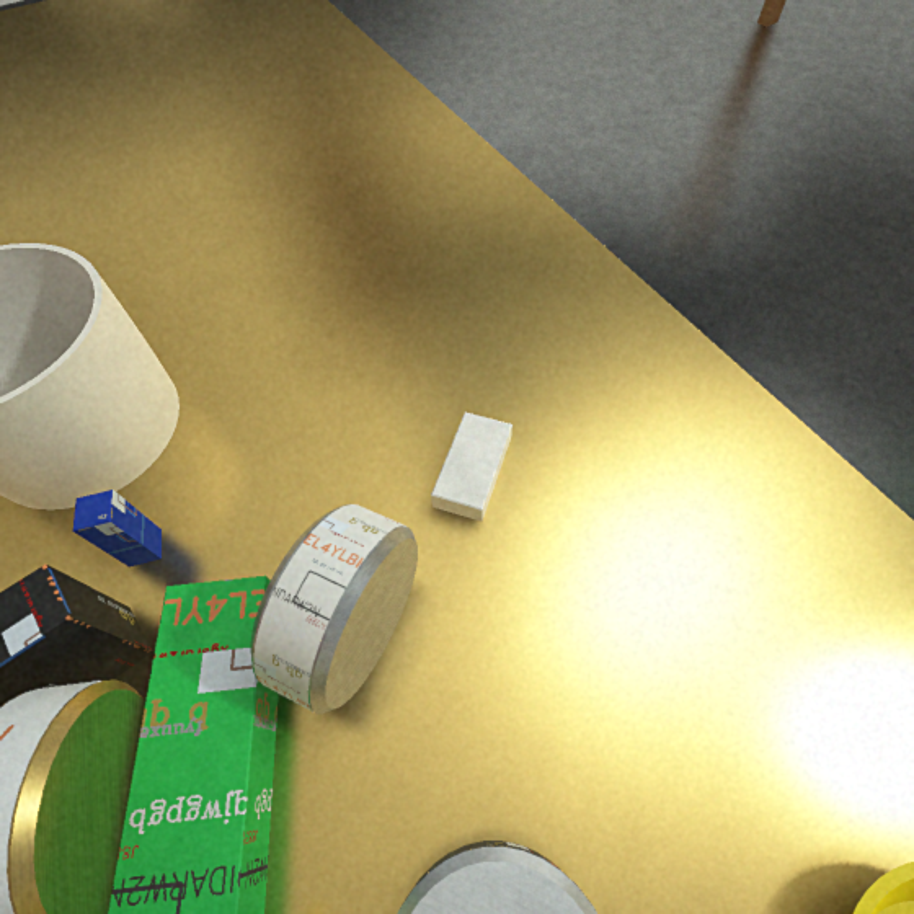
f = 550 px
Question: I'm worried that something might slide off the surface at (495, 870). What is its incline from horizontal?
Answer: 1°.

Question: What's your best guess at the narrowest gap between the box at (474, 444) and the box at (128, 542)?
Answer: 152 mm.

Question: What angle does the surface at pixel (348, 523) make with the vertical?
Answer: 54°.

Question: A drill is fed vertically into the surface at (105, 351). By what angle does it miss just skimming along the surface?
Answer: 1°.

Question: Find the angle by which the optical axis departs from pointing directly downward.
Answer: 31°.

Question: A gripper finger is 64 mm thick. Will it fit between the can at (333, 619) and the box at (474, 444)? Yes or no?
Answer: No.

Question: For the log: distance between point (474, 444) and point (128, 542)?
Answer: 188 mm.

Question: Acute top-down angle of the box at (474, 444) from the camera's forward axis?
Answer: 22°.

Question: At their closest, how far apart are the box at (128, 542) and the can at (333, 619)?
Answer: 102 mm.

